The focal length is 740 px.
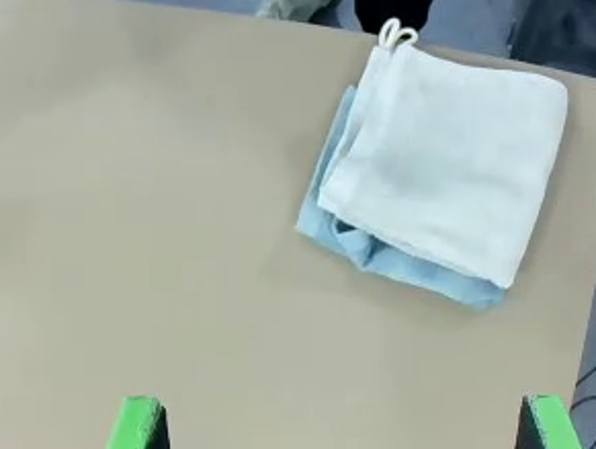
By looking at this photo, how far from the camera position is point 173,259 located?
666mm

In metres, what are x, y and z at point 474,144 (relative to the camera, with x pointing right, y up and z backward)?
(0.145, 0.067, -0.601)

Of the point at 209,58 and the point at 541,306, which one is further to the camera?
the point at 209,58

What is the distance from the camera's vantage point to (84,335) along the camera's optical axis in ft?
2.184

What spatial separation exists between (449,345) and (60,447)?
0.368 meters

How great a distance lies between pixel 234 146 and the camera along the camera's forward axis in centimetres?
67.9

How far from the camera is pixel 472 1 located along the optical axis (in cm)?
161.8

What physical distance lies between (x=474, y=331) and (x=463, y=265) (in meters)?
0.064

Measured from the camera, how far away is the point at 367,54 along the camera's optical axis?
682 millimetres

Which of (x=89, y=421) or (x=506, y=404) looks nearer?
(x=506, y=404)

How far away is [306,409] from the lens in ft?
2.034

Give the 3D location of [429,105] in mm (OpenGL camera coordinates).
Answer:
(111, 101, -620)

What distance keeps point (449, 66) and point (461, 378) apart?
26.9cm

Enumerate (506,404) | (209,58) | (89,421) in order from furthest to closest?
(209,58), (89,421), (506,404)

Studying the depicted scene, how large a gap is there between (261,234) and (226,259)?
38 millimetres

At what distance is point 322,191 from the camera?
0.621m

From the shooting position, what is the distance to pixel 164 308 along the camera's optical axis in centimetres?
65.8

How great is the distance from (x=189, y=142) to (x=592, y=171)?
0.370m

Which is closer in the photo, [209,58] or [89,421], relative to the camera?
[89,421]

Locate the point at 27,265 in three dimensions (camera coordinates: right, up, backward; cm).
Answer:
(-26.3, -3.9, -68.9)

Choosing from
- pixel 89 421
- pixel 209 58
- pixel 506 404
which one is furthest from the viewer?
pixel 209 58

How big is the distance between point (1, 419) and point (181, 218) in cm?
26.5

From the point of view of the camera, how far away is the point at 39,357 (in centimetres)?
66.9
